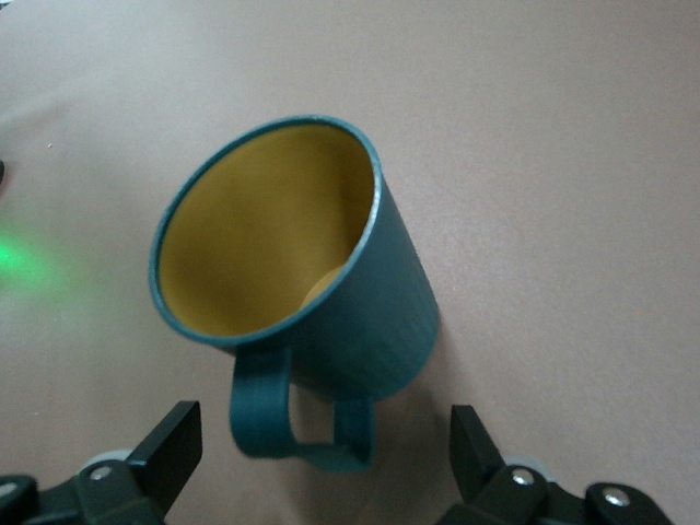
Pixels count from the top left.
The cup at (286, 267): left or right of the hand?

It's left for the cup at (286, 267).

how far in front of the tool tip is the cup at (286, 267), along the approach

0.038 meters in the pointing direction.

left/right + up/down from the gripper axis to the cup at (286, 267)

Shift 0.021 meters left and 0.059 meters up.

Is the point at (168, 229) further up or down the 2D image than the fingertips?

In the 2D image, the point at (168, 229) appears further up.

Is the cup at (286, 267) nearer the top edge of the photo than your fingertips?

Yes.

